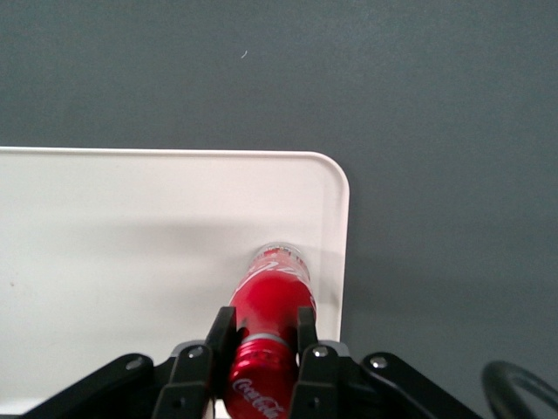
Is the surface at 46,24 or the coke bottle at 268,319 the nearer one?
The coke bottle at 268,319 is closer to the camera.
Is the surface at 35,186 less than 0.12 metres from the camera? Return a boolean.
False
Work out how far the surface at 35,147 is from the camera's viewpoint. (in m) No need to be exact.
I'd say 0.28 metres.
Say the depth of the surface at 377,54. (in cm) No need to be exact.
Maybe 26 centimetres.
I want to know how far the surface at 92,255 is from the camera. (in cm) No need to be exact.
Looks like 30 centimetres.
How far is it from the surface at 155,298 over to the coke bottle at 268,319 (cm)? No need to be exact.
~20 centimetres
